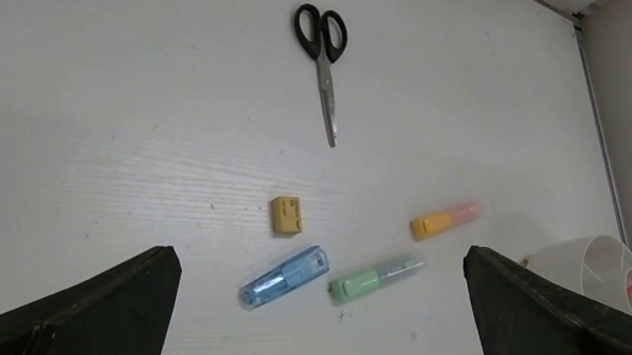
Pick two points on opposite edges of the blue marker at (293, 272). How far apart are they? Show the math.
Real span ≈ 8.5 cm
Endpoints: (241, 300), (326, 256)
Span in the image = √((326 − 241)² + (300 − 256)²) = 96 px
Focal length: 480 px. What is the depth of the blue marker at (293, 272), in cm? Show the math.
Depth = focal length × real span / span in the image = 480 × 8.5 / 96 = 42.5 cm
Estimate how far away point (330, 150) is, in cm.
48.5
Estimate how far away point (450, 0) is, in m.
0.67
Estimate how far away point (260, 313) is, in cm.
39.9
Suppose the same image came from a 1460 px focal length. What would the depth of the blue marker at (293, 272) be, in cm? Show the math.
Depth = focal length × real span / span in the image = 1460 × 8.5 / 96 = 129.3 cm
